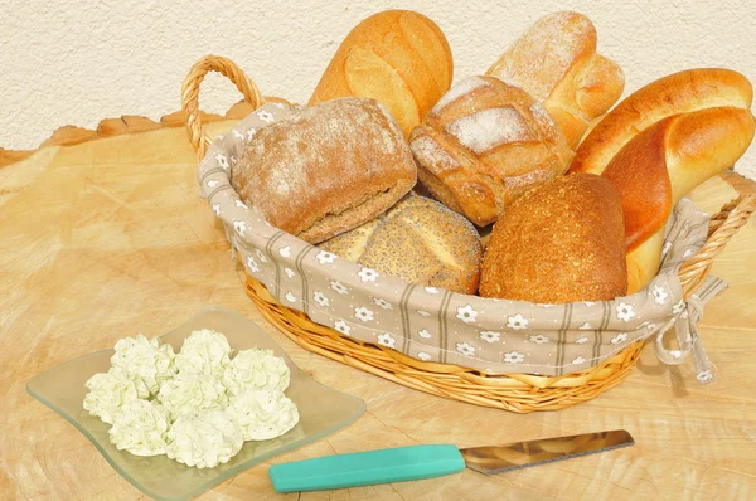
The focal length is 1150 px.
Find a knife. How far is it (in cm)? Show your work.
Position in the image: (435, 462)
Edge pixels: (271, 477), (634, 442)
Size in the image = √((634 − 271)² + (477 − 442)²) = 365 px
Real size ≈ 20.2 cm
Distance = focal length × real size / size in the image = 1150 × 20.2 / 365 = 63.6 cm
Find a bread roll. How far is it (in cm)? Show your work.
Position in the image: (670, 175)
Edge pixels: (629, 291), (720, 107)
Size in the image = √((720 − 629)² + (291 − 107)²) = 205 px
Real size ≈ 12.7 cm
Distance = focal length × real size / size in the image = 1150 × 12.7 / 205 = 71.2 cm
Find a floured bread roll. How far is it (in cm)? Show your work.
Position in the image: (325, 168)
Edge pixels: (237, 190), (408, 147)
Size in the image = √((408 − 237)² + (190 − 147)²) = 176 px
Real size ≈ 11.0 cm
Distance = focal length × real size / size in the image = 1150 × 11.0 / 176 = 71.9 cm
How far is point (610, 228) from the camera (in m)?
0.68
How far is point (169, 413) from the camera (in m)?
0.65
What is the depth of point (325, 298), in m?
0.68
